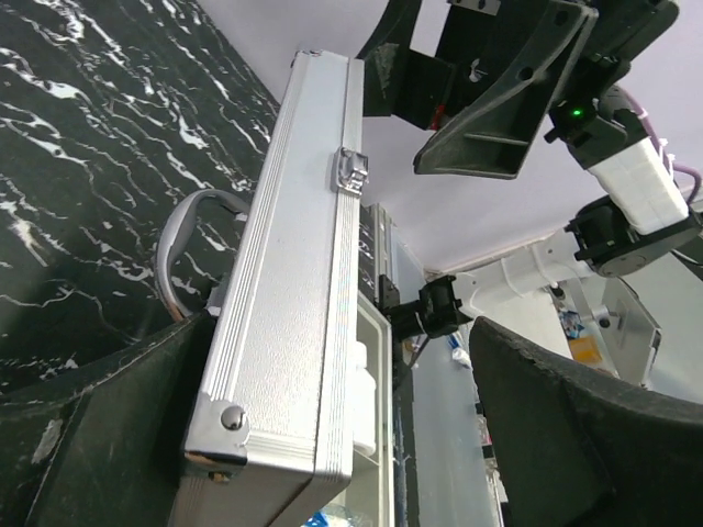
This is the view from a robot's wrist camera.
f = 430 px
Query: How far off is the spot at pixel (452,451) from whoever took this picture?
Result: 33.1 in
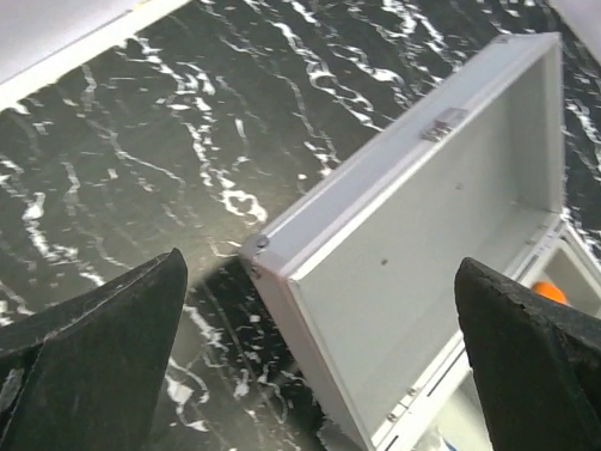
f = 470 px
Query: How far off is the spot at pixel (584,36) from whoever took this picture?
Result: 25.1 in
